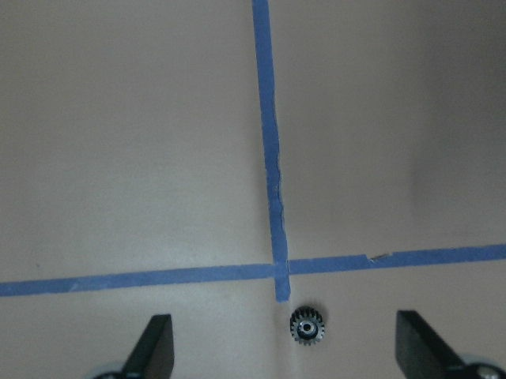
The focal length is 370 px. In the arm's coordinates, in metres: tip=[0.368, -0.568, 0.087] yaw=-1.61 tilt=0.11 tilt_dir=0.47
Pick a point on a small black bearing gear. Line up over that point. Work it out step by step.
Small black bearing gear: at (306, 321)
Where the gripper would land: (280, 276)
Gap right in the picture ≈ 0.016 m
Gap up in the picture ≈ -0.028 m
Picture right, in the arm's axes = (cos(yaw), sin(yaw)) = (cos(-1.61), sin(-1.61)) = (-0.039, -0.999)
Picture up, in the arm's axes = (-sin(yaw), cos(yaw)) = (0.999, -0.039)
Move = gap right × picture right + gap up × picture up = 0.016 × (-0.039, -0.999) + (-0.028) × (0.999, -0.039) = (-0.029, -0.015) m
Goal = tip + move = (0.368, -0.568) + (-0.029, -0.015) = (0.339, -0.583) m
Distance to move = √((-0.029)² + (-0.015)²) = 0.033 m
Lined up before the move (within 0.02 m)? 0.033 ≥ 0.02, so no
